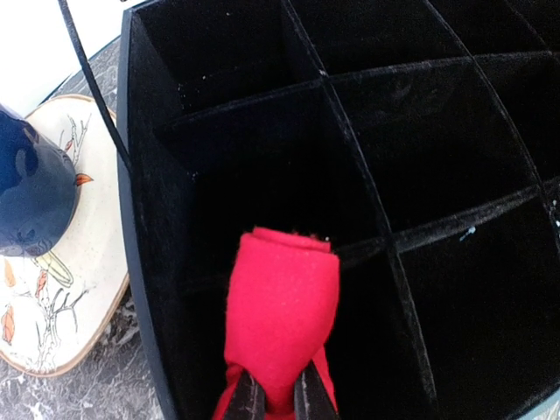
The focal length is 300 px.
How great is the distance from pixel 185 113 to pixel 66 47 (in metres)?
0.178

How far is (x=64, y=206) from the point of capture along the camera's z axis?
15.8 centimetres

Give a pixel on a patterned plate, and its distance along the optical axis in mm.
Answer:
[74,289], 157 mm

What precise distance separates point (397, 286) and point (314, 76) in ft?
0.324

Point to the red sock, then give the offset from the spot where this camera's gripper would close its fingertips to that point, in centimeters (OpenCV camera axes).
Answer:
[282,311], offset (0.0, -2.6, -1.6)

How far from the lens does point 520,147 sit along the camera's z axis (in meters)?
0.108

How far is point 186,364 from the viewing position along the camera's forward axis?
0.302 ft

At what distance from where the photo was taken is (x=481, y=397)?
124 mm

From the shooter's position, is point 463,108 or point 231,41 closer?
point 463,108

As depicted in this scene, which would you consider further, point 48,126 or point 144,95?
point 48,126

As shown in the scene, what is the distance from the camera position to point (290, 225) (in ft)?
0.530

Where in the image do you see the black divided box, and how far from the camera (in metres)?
[367,184], 0.109 metres

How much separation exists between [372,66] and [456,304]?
0.158 m

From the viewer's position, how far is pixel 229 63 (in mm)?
184

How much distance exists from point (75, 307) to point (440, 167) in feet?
0.786

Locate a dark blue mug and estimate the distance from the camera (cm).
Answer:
[31,188], 12.7 cm

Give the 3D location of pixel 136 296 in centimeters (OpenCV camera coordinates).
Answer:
(-4.3, 2.7, 8.7)

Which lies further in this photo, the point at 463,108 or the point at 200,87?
the point at 200,87

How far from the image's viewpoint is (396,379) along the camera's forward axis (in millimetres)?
107

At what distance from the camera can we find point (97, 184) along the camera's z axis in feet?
0.567

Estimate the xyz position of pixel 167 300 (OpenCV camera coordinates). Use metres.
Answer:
(-0.036, 0.031, 0.097)
